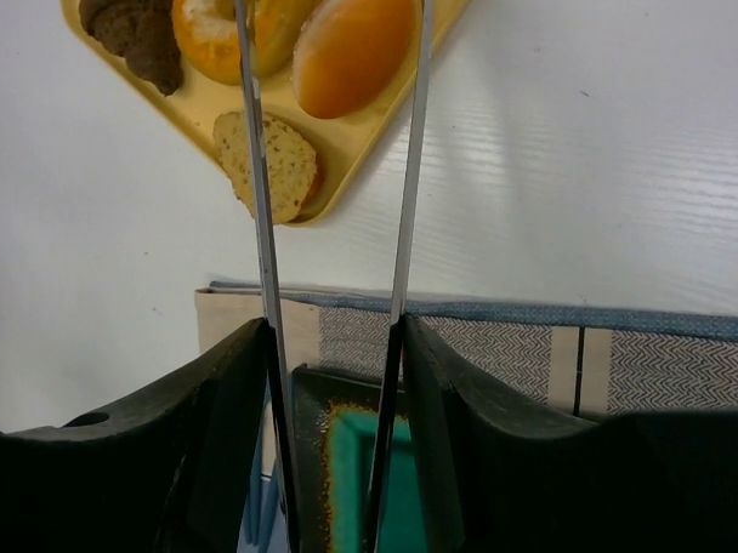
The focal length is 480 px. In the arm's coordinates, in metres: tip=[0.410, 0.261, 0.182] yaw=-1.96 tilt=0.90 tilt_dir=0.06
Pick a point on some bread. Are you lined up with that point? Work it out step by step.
Bread: at (355, 41)
Spot straight below the gripper: (464, 277)
Gap right in the image ≈ -0.042 m
Gap up in the image ≈ 0.122 m
Image right, in the arm's axes = (cos(yaw), sin(yaw)) = (cos(-1.96), sin(-1.96)) = (-0.379, -0.925)
Image up, in the arm's axes = (-sin(yaw), cos(yaw)) = (0.925, -0.379)
Move = gap right * image right + gap up * image up = -0.042 * (-0.379, -0.925) + 0.122 * (0.925, -0.379) = (0.129, -0.007) m
Goal = tip + move = (0.410, 0.261) + (0.129, -0.007) = (0.539, 0.254) m
Length of the move = sqrt(0.129^2 + (-0.007)^2) = 0.129 m
Lined up (within 0.02 m)? 0.129 >= 0.02, so no
